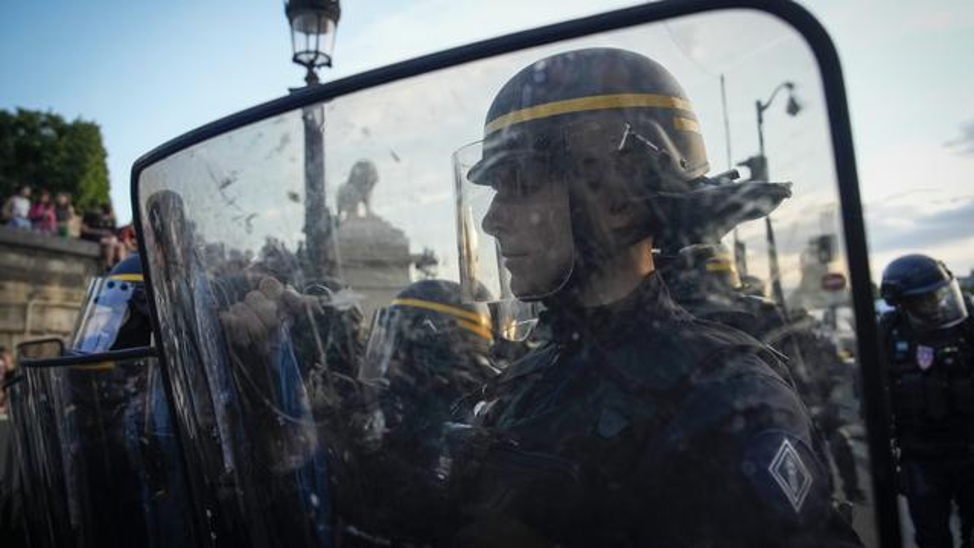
(1) 10 cm of clearance, enough for the police helmet located at (606,151)?
Solution: No
(2) 20 cm of clearance, enough for the clear face shield located at (534,209)?
Solution: No
(3) Can you tell how far the police helmet located at (606,151) is from the camera, in cm?
Solution: 107.3
